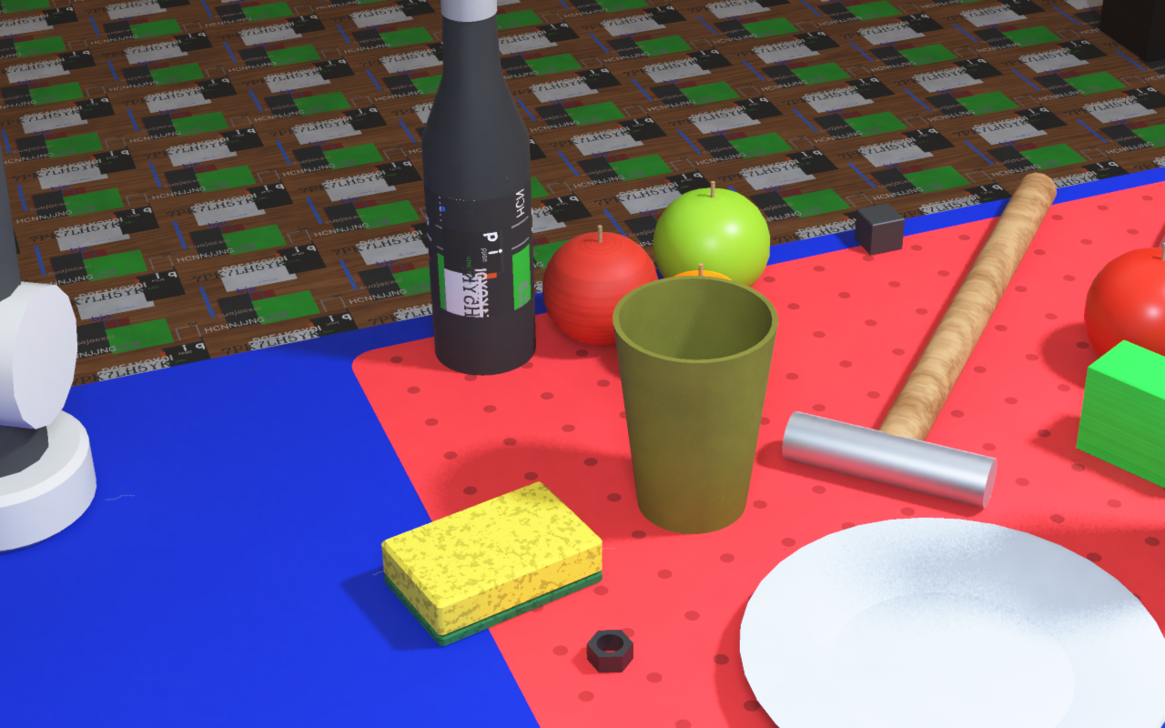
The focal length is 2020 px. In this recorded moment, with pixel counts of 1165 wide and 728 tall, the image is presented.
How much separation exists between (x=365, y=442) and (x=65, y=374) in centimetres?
16.9

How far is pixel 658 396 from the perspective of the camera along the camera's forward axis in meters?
0.992

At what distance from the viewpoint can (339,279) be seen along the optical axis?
2.443 meters

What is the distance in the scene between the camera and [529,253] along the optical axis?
1.149 meters

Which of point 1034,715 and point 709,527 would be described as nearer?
point 1034,715

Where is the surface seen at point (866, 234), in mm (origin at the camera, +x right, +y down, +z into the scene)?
(180, -82, 1277)

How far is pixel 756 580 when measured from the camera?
3.323 feet

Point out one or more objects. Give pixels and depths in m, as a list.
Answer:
- cup [693,399]: 0.986 m
- cube [879,229]: 1.270 m

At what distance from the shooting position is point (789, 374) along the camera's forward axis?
1.168 meters

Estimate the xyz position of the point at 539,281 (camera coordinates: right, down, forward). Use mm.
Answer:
(-52, -99, 2433)

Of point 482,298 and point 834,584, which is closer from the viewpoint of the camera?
point 834,584

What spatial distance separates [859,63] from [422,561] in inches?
81.74

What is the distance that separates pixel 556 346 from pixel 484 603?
257mm

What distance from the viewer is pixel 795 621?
3.177ft

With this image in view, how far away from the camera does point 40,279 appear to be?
2.453m

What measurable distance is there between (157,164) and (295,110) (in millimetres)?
228

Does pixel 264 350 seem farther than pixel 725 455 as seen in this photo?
Yes

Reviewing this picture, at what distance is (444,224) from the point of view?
3.683ft
